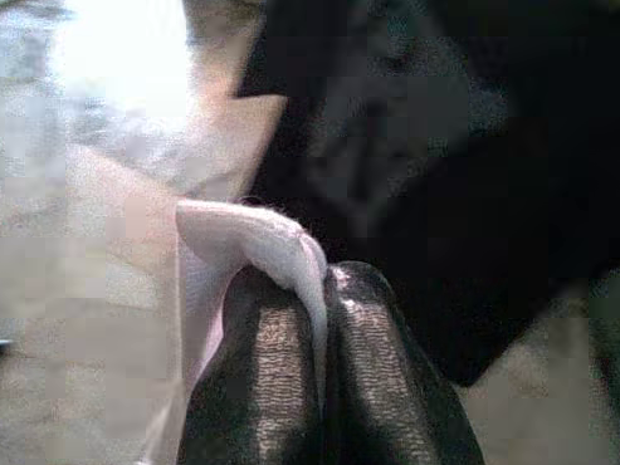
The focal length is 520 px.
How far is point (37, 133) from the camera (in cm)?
102.1
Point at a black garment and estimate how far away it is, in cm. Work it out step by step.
Pixel: (264, 390)
Opposite edges: (187, 409), (319, 437)
Size in pixels = sqrt((319 - 187)^2 + (437 - 409)^2) = 135 px
Real size: about 1.6 cm
Distance from the camera = focal length * real size / size in pixels = 520 * 1.6 / 135 = 6.2 cm
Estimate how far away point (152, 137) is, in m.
1.084
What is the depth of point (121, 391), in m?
0.776
